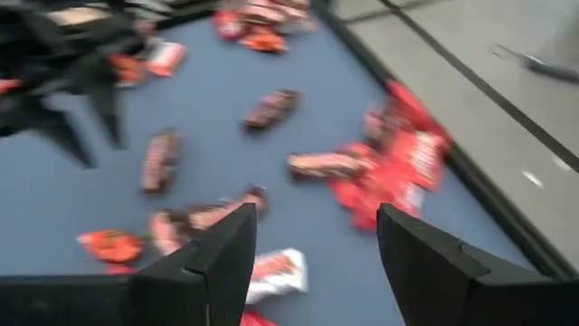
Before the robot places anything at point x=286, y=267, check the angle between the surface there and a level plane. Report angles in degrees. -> 19
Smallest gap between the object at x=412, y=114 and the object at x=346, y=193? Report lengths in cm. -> 10.2
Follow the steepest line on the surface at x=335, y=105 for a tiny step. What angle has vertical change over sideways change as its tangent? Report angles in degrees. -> 0
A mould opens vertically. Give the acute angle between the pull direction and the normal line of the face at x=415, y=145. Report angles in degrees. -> 21
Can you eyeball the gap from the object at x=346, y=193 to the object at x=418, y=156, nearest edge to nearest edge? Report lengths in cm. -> 5.1
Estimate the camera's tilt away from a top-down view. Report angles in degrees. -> 34
